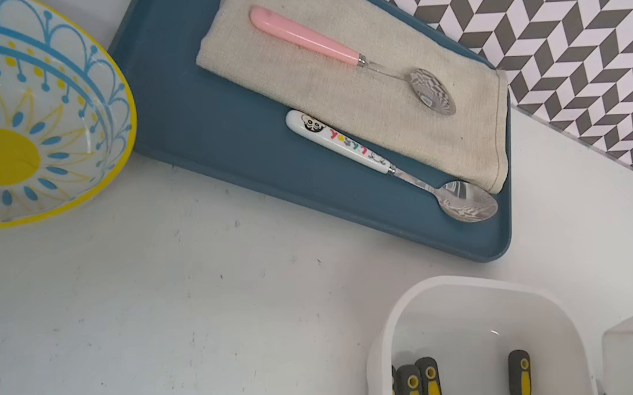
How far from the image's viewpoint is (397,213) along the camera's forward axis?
13.39 inches

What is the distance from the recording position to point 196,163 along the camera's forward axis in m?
0.308

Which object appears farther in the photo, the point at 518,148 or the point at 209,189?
the point at 518,148

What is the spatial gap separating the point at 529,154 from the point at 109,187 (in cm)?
41.3

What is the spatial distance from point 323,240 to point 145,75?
167 mm

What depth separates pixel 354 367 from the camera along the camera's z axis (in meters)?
0.273

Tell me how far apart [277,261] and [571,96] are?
15.50 inches

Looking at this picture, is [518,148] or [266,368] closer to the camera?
[266,368]

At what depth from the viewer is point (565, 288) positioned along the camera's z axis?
363 mm

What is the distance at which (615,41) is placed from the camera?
0.381 metres

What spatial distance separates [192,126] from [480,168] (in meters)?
0.249

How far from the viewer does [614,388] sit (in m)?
0.105

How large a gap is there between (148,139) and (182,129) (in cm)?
2.3

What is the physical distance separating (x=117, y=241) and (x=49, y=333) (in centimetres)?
6.0

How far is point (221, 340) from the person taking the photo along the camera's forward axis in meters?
0.265

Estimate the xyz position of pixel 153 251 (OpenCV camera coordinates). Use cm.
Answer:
(-10.1, 3.6, 28.3)

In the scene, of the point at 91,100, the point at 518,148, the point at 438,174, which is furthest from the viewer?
the point at 518,148

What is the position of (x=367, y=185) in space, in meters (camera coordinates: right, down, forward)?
(0.047, -0.009, 0.346)

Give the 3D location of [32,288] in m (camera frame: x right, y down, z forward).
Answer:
(-0.155, 0.052, 0.260)

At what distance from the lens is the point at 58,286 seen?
10.36 inches

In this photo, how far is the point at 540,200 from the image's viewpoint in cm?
41.1

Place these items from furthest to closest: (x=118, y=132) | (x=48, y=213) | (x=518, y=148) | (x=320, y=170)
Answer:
(x=518, y=148)
(x=320, y=170)
(x=118, y=132)
(x=48, y=213)

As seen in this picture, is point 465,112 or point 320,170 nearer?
point 320,170
